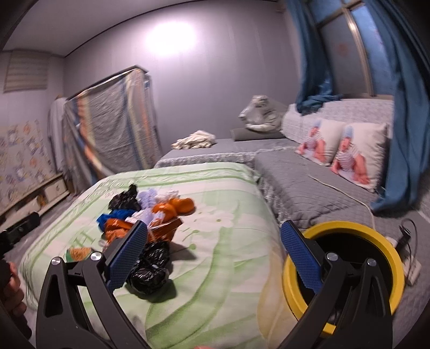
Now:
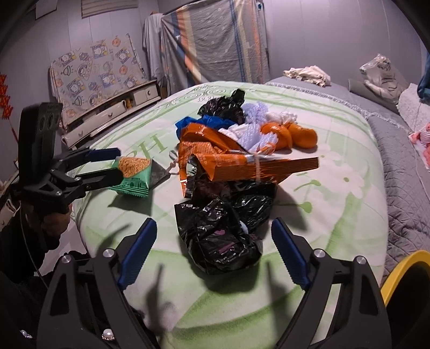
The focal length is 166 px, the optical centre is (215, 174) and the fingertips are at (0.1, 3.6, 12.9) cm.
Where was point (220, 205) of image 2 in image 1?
[139, 258]
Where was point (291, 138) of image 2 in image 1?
[175, 209]
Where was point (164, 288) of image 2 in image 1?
[128, 311]
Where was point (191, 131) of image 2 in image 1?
[109, 224]
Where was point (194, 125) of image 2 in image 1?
[110, 220]
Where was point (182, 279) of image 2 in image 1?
[136, 304]
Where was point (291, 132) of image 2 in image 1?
[174, 205]
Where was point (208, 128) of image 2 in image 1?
[119, 220]
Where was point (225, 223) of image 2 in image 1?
[143, 264]
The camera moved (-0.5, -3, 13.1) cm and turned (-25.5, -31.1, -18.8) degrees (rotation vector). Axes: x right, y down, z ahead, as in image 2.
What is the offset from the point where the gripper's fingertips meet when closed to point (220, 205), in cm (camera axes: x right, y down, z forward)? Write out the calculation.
In image 1: (139, 258)
Lens distortion: too large to triangulate
Depth ≈ 13.0 cm
Right of the camera = (x - centre x) × depth / focal length = (220 - 215) × 13.0 / 166 = 0.4 cm
Down from the camera = (y - centre y) × depth / focal length = (205 - 174) × 13.0 / 166 = 2.4 cm
From the fingertips = (right, down, depth) - fingertips = (0.4, 2.4, 13.0) - (0.1, 3.6, 12.9) = (0.3, -1.2, 0.1) cm
Between the fingers? maybe
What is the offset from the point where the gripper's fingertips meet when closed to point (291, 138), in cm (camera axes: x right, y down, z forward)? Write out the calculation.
In image 1: (175, 209)
Lens distortion: too large to triangulate
Depth ≈ 26.1 cm
Right of the camera ≈ 13.4 cm
Down from the camera ≈ -6.3 cm
From the fingertips = (right, down, depth) - fingertips = (13.4, -6.3, 26.1) - (0.1, 3.6, 12.9) = (13.3, -9.9, 13.2) cm
Between the fingers? no
